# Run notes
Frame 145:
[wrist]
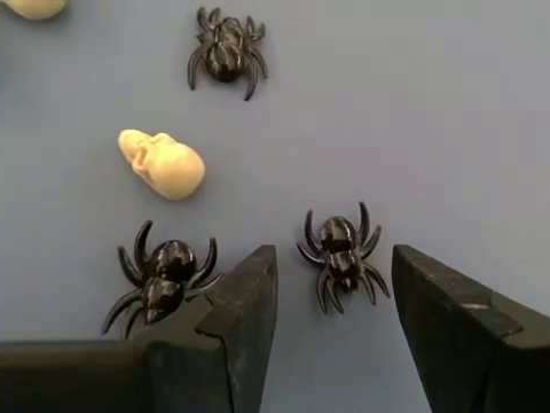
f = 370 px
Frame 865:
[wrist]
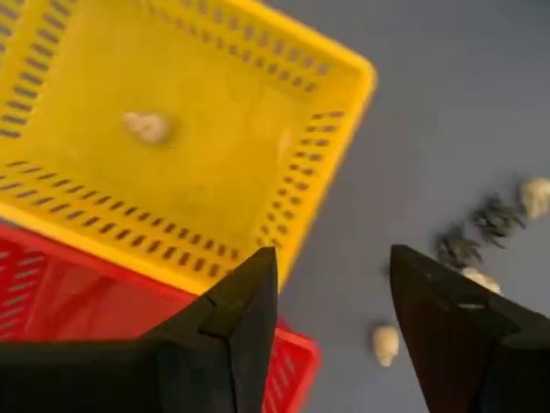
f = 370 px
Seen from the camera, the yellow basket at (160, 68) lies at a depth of 19.7 cm.
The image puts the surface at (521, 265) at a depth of 22.4 cm.
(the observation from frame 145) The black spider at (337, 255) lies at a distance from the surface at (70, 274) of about 7.1 cm.
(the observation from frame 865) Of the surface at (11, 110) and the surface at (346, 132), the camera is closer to the surface at (346, 132).
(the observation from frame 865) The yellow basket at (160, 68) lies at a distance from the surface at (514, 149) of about 21.1 cm.
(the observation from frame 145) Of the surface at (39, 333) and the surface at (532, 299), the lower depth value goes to the surface at (39, 333).
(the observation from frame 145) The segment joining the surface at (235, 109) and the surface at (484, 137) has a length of 9.2 cm.
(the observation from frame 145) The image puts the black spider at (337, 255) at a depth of 10.9 cm.
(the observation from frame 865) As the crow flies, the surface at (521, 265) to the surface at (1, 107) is 29.4 cm.
